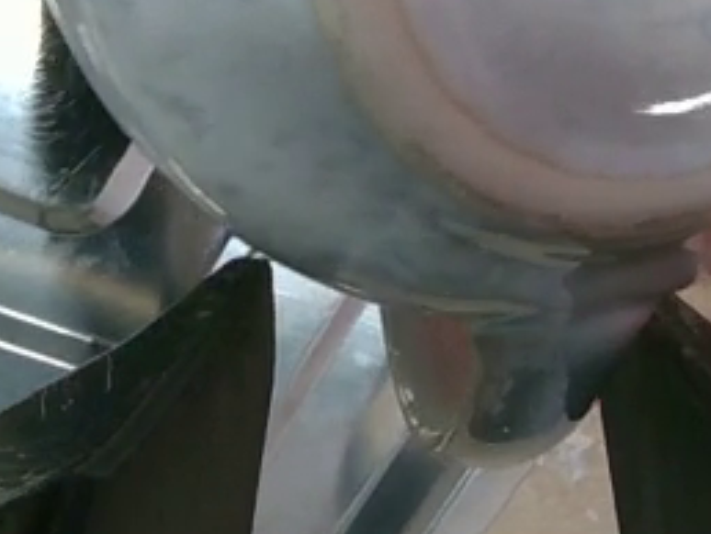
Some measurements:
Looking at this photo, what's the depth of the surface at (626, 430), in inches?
Around 4.7 inches

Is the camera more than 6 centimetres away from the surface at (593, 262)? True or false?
True

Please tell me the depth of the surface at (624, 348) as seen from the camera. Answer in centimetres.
Around 11.8 centimetres

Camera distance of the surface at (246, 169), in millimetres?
Around 90 millimetres

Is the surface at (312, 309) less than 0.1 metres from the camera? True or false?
False

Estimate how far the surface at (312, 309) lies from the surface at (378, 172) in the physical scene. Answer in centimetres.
Around 10.4 centimetres

